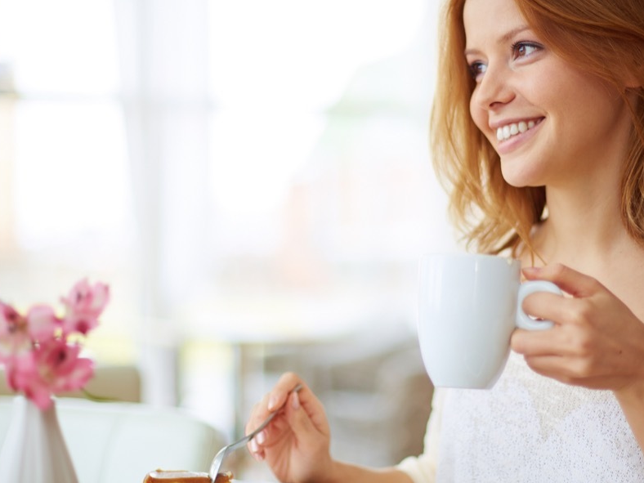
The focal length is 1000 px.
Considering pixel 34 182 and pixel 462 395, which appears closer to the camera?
pixel 462 395

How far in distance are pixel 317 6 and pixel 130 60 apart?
1.38 metres

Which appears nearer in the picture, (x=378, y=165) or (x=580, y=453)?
(x=580, y=453)

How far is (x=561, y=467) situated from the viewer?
4.36 feet

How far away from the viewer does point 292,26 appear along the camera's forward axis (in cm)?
660

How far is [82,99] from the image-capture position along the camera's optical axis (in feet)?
20.1

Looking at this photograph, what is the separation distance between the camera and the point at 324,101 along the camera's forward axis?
6.73 metres

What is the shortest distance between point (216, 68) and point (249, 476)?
2.56 meters

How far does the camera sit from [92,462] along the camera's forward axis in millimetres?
1601

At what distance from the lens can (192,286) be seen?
6.05 m

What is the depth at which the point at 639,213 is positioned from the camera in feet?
4.52

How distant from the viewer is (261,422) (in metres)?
1.24

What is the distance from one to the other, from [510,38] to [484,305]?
572mm

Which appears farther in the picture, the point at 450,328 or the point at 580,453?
the point at 580,453

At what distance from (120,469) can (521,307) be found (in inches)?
34.7

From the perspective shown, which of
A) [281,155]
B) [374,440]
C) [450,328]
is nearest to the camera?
[450,328]

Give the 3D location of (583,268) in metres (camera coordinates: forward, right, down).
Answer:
(1.44, 0.38, 0.04)

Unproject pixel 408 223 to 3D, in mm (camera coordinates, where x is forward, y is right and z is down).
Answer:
(6771, 583, -122)

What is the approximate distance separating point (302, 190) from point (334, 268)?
0.57 metres

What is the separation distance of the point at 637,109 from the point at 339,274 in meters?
5.40

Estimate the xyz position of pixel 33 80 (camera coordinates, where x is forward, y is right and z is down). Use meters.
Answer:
(6.12, -1.74, -0.97)

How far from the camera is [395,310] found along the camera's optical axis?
22.2 feet

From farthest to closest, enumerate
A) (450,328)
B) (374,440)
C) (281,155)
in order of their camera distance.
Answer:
(281,155) > (374,440) > (450,328)
